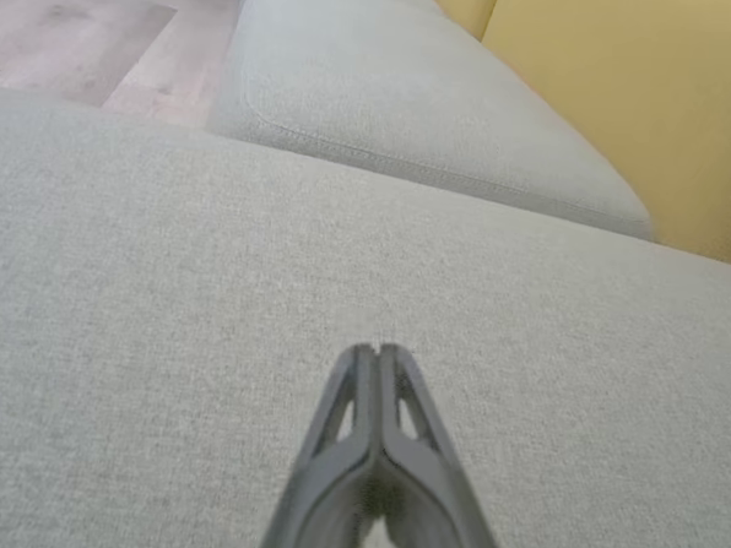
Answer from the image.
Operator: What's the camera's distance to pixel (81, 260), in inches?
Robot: Roughly 11.0 inches.
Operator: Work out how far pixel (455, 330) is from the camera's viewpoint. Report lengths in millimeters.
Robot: Roughly 312 millimeters.
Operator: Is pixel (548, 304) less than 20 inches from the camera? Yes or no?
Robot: Yes.
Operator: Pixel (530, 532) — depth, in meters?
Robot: Roughly 0.224 meters.
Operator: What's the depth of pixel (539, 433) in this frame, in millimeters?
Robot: Roughly 267 millimeters.
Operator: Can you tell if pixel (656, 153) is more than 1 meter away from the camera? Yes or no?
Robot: No.
